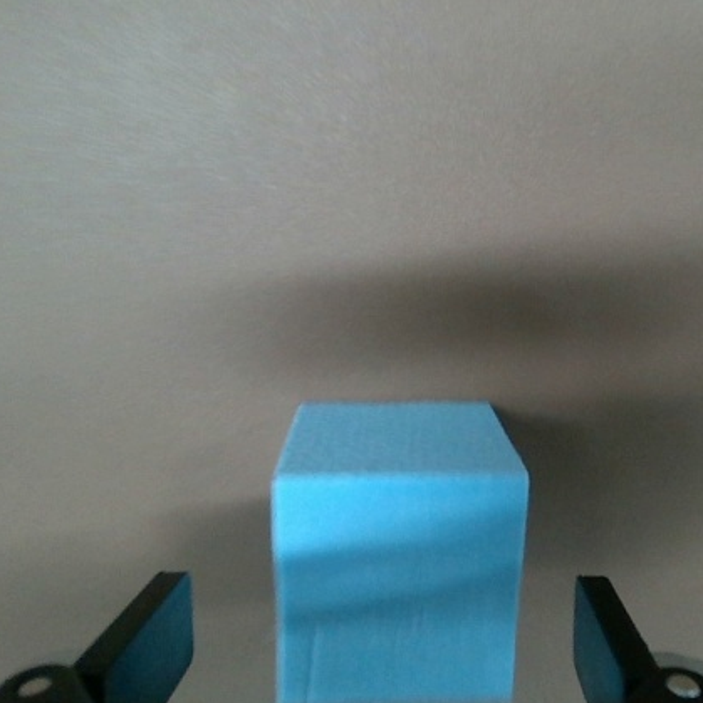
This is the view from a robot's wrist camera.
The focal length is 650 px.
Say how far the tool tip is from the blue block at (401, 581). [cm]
2.3
